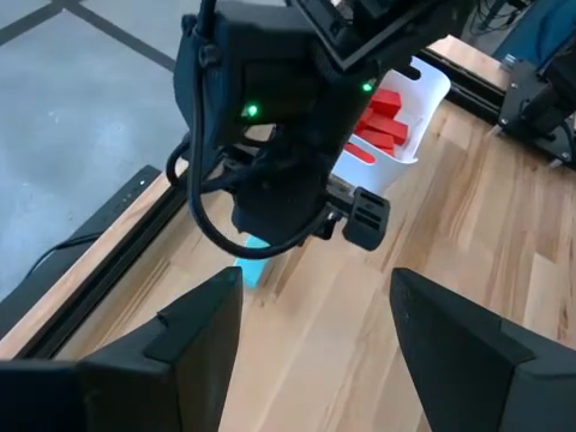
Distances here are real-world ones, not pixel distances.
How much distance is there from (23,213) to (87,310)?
1.142m

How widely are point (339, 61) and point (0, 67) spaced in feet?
5.970

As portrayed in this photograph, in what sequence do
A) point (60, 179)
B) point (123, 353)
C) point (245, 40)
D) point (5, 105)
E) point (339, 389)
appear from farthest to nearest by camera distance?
point (5, 105) → point (60, 179) → point (339, 389) → point (245, 40) → point (123, 353)

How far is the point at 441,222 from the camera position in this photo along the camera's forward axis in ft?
1.661

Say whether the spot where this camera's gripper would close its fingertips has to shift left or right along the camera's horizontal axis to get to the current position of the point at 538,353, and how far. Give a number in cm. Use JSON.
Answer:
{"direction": "right", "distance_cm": 3.0}

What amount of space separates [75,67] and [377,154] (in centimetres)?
162.0

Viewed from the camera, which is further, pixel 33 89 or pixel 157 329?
pixel 33 89

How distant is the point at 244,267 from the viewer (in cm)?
39.6

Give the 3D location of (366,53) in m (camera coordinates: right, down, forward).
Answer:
(0.041, -0.085, 0.204)

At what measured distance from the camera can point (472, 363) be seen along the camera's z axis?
0.070 metres

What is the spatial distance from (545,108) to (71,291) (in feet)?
2.208

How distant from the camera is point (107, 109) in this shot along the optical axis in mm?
1538

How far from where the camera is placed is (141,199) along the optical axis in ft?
1.359

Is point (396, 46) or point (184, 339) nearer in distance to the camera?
point (184, 339)

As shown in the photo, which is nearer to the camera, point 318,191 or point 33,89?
point 318,191

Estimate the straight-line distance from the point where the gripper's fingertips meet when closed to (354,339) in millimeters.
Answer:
317

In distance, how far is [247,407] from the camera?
1.134 ft

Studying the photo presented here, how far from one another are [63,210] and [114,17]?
105.8 cm

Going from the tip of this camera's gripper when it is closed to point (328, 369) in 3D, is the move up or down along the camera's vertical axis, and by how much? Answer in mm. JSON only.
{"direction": "down", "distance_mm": 130}

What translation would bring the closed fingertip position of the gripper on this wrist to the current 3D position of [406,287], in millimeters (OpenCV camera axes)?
(19, -3, -15)

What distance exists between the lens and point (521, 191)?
574 mm

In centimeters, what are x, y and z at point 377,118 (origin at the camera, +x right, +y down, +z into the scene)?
(12.6, -13.7, 54.7)

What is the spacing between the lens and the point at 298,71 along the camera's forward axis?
0.709 feet

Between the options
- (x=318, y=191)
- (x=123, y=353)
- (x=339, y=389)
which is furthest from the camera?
(x=339, y=389)

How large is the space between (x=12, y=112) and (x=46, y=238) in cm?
55.3

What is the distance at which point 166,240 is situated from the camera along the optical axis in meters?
0.405

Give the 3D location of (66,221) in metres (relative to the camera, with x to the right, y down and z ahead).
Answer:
(-0.732, 0.018, 1.278)
